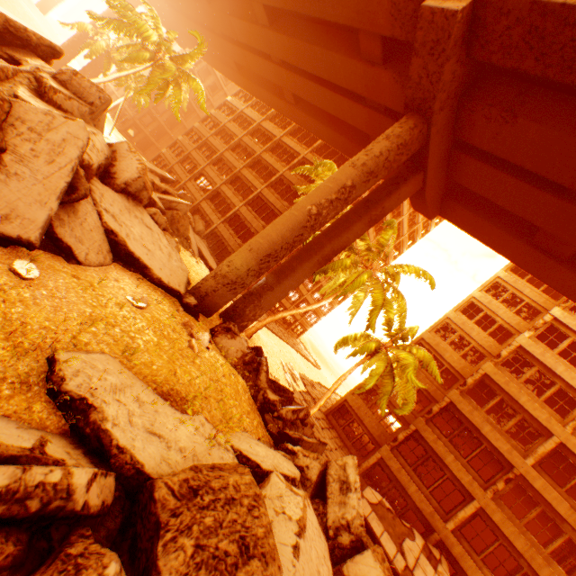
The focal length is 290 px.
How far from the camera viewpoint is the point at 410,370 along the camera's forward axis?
1250 centimetres

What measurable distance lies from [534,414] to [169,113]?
60.4 metres

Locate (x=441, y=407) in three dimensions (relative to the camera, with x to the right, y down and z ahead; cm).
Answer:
(1036, 805, 1945)

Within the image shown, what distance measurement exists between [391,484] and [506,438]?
769cm

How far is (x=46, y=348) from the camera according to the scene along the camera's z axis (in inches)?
194

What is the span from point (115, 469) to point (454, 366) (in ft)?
88.1

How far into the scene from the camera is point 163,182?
77.7 ft

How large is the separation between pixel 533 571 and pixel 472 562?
9.24 ft

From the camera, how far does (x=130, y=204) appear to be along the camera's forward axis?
36.9 feet

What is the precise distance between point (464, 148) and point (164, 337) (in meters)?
16.3

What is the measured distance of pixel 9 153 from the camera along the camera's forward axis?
571 centimetres

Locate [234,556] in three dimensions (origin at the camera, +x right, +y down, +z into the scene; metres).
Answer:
(-0.57, 2.85, 3.06)

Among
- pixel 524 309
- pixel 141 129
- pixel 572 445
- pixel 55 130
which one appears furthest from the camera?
pixel 141 129

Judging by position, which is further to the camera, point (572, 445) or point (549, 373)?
point (549, 373)

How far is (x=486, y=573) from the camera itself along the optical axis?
15.7m

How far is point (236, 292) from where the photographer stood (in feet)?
44.9

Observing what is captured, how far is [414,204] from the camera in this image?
19234 millimetres

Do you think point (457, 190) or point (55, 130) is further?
point (457, 190)

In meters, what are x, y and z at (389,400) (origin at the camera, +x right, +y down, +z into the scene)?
(8.88, 9.91, 25.27)

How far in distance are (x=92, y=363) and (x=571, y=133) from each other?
15.9 meters

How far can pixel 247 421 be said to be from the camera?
8898 millimetres

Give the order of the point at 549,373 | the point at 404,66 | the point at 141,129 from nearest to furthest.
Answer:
the point at 404,66 < the point at 549,373 < the point at 141,129

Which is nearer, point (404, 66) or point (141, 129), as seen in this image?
point (404, 66)
